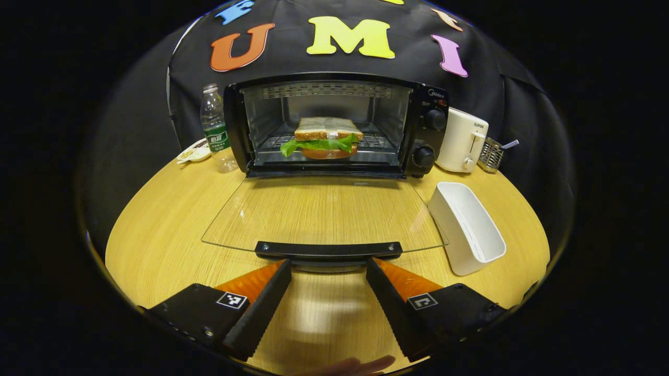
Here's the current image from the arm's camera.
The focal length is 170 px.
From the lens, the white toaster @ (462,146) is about 9.6 inches away.
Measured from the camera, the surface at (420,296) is 2.6 inches away.
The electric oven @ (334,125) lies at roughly 9.4 inches from the camera.
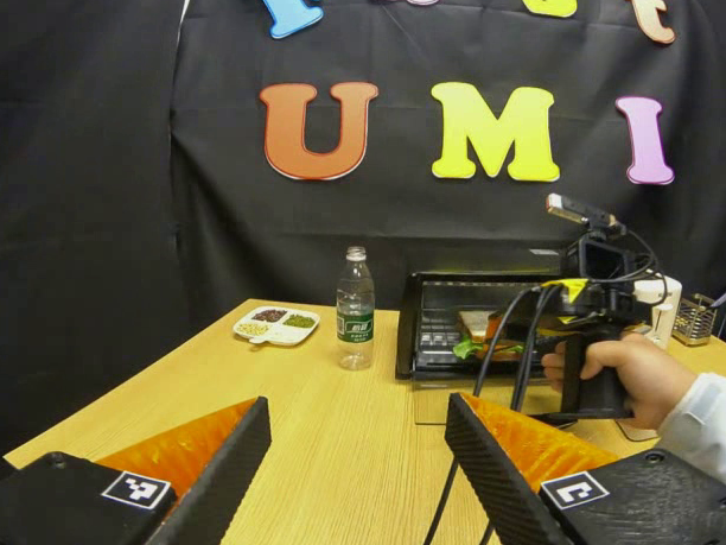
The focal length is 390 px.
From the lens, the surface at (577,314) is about 11.1 inches away.
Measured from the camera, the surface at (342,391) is 20.9 inches away.
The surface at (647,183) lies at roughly 31.2 inches from the camera.
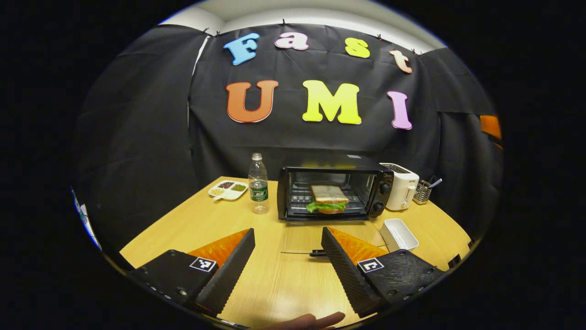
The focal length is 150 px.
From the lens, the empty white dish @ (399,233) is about 11.2 inches away.
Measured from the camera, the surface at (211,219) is 15.4 inches away.
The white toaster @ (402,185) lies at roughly 15.3 inches from the camera.
